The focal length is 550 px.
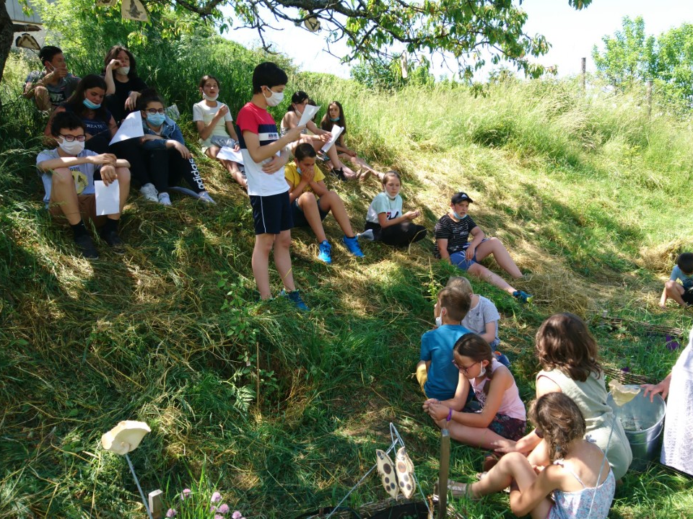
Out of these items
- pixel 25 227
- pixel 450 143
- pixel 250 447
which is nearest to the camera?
pixel 250 447

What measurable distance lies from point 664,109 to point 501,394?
36.3 feet

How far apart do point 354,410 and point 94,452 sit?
148 centimetres

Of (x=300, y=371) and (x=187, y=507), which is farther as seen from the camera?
(x=300, y=371)

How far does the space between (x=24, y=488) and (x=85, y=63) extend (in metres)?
5.43

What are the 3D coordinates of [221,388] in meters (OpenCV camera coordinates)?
(-0.76, 0.79, 3.45)

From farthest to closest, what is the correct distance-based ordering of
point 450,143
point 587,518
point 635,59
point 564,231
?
1. point 635,59
2. point 450,143
3. point 564,231
4. point 587,518

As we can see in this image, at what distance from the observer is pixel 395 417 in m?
3.52

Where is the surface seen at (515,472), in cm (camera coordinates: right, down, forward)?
(82, 104, 262)

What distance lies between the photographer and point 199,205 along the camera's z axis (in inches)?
210

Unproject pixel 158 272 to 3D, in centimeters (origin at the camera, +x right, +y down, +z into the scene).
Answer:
(-144, 10, 438)

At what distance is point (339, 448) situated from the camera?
3192 millimetres

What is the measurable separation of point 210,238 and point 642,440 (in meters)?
3.57

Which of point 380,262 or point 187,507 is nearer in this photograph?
point 187,507

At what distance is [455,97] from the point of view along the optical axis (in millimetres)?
10169

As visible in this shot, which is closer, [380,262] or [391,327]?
[391,327]

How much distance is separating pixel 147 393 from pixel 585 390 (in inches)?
96.3

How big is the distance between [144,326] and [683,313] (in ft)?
16.1

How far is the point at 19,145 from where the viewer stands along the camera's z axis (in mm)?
5066

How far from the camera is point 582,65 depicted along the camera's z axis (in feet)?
37.8

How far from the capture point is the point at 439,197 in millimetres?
7404

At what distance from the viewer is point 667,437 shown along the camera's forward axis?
2.89m

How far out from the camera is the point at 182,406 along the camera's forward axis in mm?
3265
